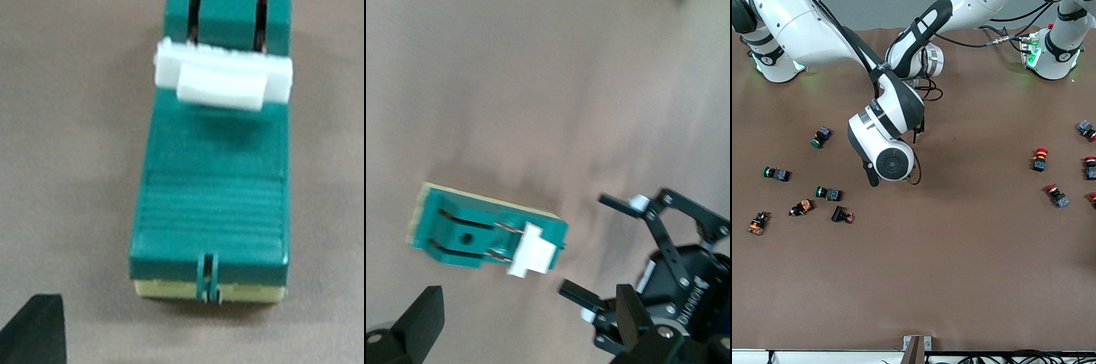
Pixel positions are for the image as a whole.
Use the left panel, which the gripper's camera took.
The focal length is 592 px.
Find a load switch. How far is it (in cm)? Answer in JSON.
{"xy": [215, 178], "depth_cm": 17.2}
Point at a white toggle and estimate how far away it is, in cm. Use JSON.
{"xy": [224, 73], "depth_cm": 17.3}
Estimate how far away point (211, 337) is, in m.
0.171
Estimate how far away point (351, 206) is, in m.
0.203
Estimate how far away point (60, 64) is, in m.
0.230
